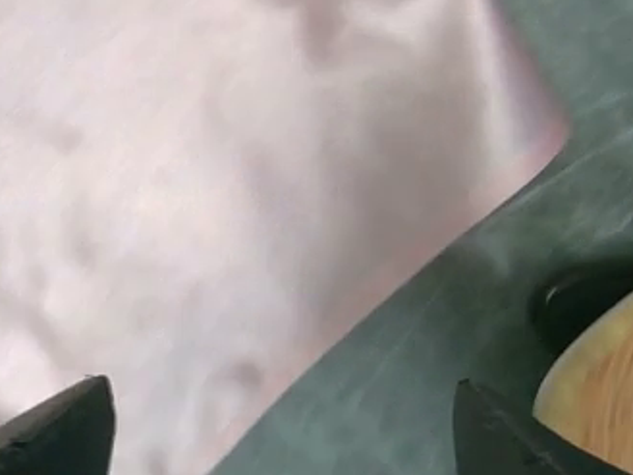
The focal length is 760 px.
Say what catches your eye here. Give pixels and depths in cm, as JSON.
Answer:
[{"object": "napkin", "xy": [24, 99], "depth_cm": 20.5}]

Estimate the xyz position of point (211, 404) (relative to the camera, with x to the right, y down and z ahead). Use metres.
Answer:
(-0.035, 0.055, 0.246)

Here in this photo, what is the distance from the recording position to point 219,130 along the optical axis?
8.59 inches

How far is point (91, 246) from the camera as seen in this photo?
22.1 cm

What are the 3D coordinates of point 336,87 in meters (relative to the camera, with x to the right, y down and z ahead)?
(0.006, -0.042, 0.222)

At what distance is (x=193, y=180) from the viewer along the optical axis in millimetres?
221

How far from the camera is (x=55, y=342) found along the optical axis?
0.227 meters

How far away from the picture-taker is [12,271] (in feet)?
0.716

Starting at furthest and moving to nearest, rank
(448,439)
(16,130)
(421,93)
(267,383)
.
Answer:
1. (448,439)
2. (267,383)
3. (421,93)
4. (16,130)

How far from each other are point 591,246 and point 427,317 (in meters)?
0.061

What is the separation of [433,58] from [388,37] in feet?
0.049

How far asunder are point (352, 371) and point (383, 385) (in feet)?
0.043

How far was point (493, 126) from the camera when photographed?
23.6 cm

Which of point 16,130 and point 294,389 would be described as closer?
point 16,130

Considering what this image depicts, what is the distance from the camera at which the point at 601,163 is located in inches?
9.76

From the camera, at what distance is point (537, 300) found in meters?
0.260

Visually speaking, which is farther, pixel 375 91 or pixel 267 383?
pixel 267 383

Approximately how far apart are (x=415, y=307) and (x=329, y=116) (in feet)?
0.231
